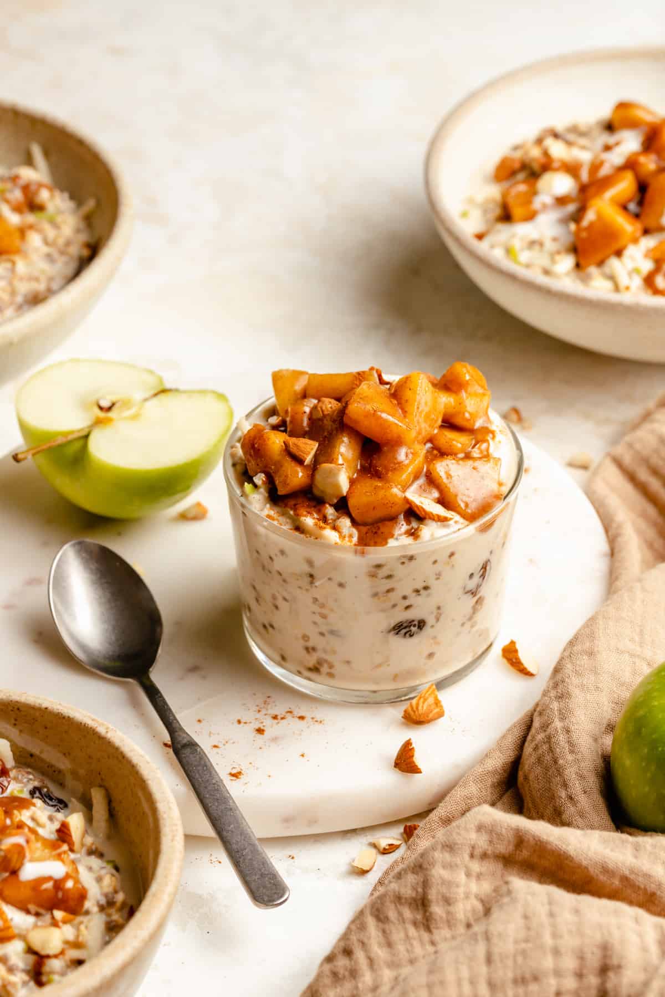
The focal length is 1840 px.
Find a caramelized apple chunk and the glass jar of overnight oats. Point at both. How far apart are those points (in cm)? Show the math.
Caramelized apple chunk: at (466, 483), depth ≈ 56.6 cm
Glass jar of overnight oats: at (368, 587), depth ≈ 55.9 cm
Difference in the image plane ≈ 4.4 cm
Depth difference = 56.6 − 55.9 = 0.7 cm
Distance = √(difference in the image plane² + depth difference²) = √(4.4² + 0.7²) = 4.5 cm
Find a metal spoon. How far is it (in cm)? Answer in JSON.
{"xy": [129, 651], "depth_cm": 61.0}
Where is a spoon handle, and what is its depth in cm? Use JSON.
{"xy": [220, 808], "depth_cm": 54.8}
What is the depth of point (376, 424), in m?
0.558
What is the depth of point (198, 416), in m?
0.656
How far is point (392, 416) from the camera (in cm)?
55.9
